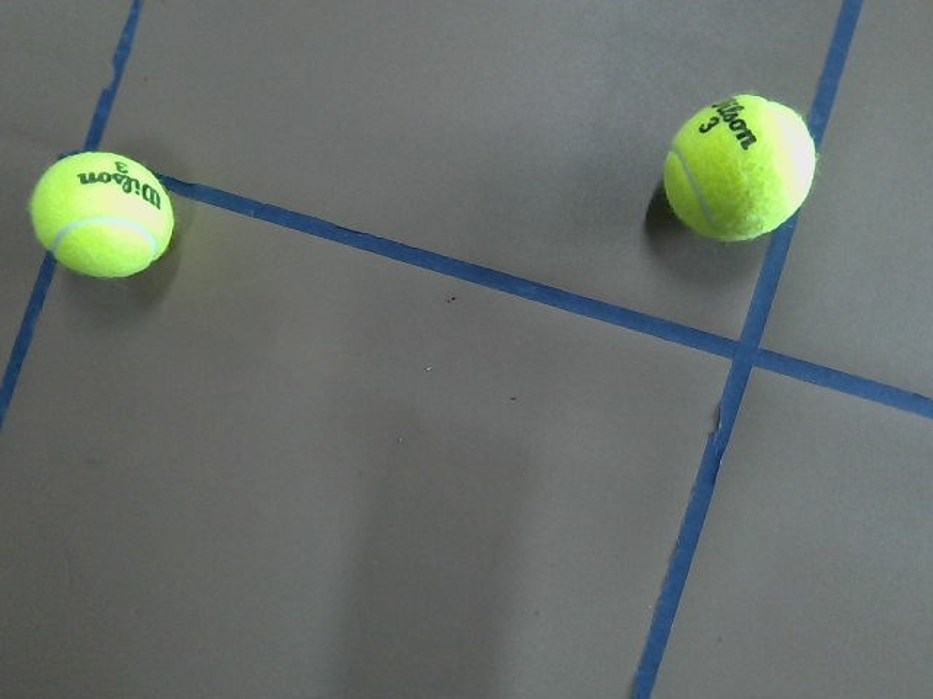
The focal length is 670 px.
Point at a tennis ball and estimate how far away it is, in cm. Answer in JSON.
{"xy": [739, 166], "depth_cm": 30.2}
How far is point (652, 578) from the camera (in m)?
0.356
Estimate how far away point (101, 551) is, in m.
0.396
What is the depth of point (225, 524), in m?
0.387
